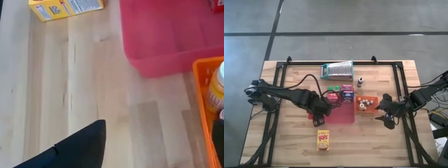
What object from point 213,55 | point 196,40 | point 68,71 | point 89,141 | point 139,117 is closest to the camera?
point 89,141

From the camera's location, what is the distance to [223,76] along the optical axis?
18.2 cm

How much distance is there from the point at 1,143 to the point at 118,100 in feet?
0.616

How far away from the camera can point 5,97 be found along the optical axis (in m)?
0.368

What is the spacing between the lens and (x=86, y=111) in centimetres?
31.6

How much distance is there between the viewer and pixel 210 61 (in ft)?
0.766

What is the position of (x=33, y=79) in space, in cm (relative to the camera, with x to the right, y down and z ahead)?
(-12.7, -0.7, 36.8)

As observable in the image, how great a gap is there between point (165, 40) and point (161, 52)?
23 millimetres

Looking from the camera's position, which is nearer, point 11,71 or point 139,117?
point 139,117

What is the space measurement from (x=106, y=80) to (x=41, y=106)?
0.359 ft

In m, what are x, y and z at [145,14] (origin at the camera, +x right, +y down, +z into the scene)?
(0.058, -0.118, 0.358)

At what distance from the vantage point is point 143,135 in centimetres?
27.8

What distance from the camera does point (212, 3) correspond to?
31.4 centimetres

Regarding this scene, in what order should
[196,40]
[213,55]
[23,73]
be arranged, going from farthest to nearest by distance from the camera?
[23,73], [196,40], [213,55]

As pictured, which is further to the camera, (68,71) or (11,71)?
(11,71)

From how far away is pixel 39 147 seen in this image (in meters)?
0.315

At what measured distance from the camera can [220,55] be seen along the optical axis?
0.238 meters

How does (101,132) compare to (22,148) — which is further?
(22,148)

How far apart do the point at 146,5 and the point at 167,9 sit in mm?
39

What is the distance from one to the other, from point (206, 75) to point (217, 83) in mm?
60

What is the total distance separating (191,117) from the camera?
0.268 meters

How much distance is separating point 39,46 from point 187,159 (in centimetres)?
30.9

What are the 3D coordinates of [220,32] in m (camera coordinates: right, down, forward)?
(0.167, -0.080, 0.304)
